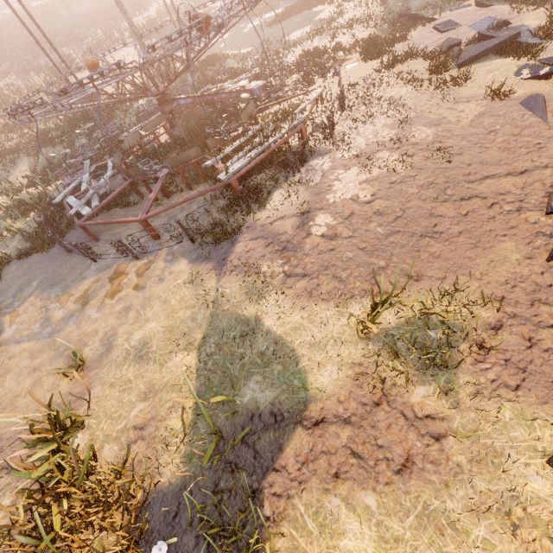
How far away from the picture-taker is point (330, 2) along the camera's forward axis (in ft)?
68.0

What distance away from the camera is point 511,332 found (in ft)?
14.3

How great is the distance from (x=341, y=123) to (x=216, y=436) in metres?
10.1

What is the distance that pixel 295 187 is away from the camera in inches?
315

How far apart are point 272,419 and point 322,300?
2395mm

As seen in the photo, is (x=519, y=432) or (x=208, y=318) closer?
(x=519, y=432)

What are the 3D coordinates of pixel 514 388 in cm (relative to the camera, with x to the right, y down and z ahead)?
(337, 158, 391)

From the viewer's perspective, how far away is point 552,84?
795cm

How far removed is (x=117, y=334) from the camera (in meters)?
6.80

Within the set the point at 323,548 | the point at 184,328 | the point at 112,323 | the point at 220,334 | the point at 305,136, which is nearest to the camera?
the point at 323,548

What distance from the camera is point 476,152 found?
6977 millimetres

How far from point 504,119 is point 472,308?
6.38 metres

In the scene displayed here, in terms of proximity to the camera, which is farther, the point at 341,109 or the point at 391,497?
the point at 341,109

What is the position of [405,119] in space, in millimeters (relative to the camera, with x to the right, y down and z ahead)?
(4033, -4896, 8633)

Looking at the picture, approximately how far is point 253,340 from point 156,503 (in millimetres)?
2862

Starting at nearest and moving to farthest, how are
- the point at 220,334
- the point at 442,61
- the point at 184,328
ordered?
the point at 220,334, the point at 184,328, the point at 442,61

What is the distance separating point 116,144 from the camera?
16.6m

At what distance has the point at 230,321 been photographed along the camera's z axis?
591 cm

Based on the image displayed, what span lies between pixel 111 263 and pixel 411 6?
71.7ft

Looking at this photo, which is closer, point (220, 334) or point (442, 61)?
point (220, 334)

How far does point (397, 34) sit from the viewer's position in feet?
48.7

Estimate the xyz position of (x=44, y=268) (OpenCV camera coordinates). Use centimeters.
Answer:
(-884, -31, 1053)

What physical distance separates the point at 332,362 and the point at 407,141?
22.0ft
